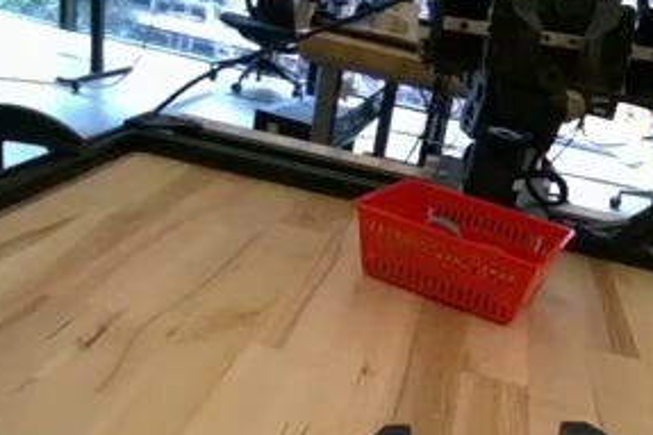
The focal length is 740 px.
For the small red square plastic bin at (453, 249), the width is 14.5 cm.
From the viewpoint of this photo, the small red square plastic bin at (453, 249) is 53.4 cm away.
